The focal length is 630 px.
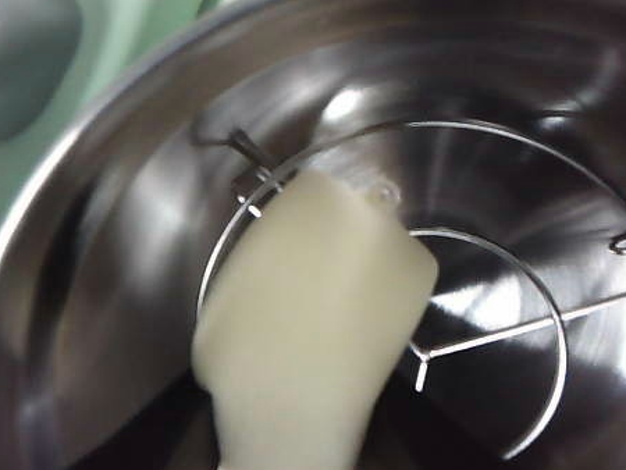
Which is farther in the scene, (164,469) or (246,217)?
(246,217)

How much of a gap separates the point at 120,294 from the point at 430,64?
7.8cm

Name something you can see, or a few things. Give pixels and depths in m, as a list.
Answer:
- smooth white bun (310,338): 0.097 m

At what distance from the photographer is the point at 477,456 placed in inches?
3.28

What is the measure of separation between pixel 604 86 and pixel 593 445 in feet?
0.284

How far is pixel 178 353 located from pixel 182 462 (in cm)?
6.0

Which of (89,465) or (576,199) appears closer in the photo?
(89,465)

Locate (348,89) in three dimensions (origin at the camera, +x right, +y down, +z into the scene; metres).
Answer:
(0.008, -0.031, 0.134)

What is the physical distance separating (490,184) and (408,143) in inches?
0.83

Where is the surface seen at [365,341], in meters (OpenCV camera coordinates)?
(0.008, 0.017, 0.098)

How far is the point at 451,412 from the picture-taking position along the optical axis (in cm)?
16.1

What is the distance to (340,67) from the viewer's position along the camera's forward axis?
4.99 inches

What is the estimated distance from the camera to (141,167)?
117mm

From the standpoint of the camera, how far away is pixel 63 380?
0.383ft

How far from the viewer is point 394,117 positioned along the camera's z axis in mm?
141

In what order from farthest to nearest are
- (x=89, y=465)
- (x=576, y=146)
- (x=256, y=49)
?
(x=576, y=146), (x=256, y=49), (x=89, y=465)

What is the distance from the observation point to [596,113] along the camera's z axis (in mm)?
129

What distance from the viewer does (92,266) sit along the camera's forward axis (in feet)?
0.389
